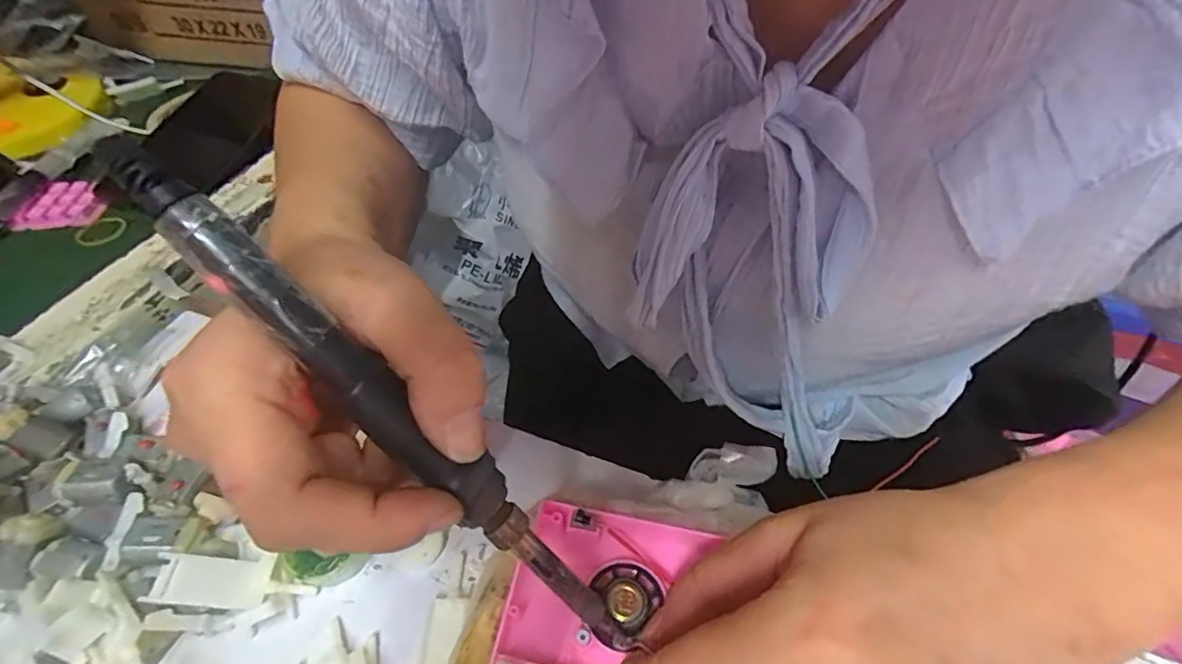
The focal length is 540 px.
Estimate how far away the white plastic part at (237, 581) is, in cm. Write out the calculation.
Edges: (150, 589), (316, 589)
Real size across the line of sight ≈ 6.7 cm
Apparent size = 316 − 150 = 166 px
Distance = focal length × real size ÷ apparent size = 540 × 6.7 ÷ 166 = 21.8 cm
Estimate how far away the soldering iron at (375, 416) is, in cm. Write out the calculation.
Edges: (99, 146), (639, 643)
Real size across the line of sight ≈ 20.9 cm
Apparent size = √((639 − 99)² + (643 − 146)²) = 734 px
Distance = focal length × real size ÷ apparent size = 540 × 20.9 ÷ 734 = 15.4 cm
